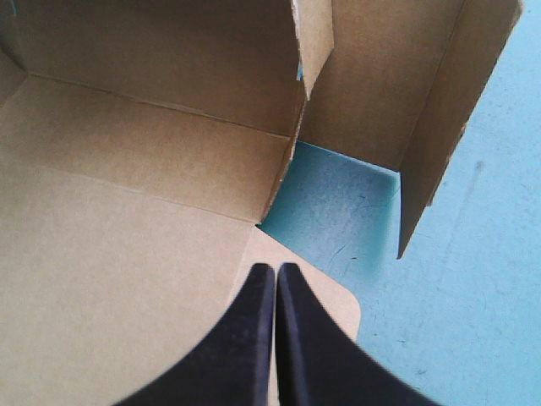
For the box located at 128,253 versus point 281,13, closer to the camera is point 281,13.
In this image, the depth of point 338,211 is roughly 35.6 cm.
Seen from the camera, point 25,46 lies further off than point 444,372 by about 8.0 cm.
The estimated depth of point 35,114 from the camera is 39.4 cm.
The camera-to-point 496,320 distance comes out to 31.4 cm.
